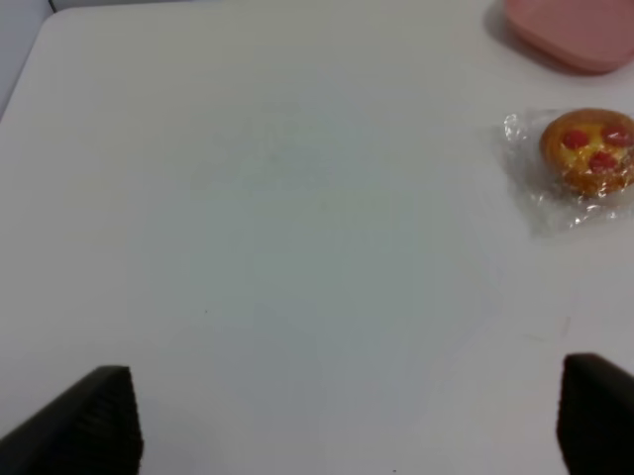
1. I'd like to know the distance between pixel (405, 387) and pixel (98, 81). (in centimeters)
37.9 cm.
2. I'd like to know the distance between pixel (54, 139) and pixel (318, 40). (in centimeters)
24.7 cm.
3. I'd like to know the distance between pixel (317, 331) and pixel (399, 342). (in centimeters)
5.0 cm.
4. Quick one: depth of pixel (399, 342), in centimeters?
36.3 cm.
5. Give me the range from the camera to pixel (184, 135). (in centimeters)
48.8 cm.
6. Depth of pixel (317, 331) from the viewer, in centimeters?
37.1 cm.
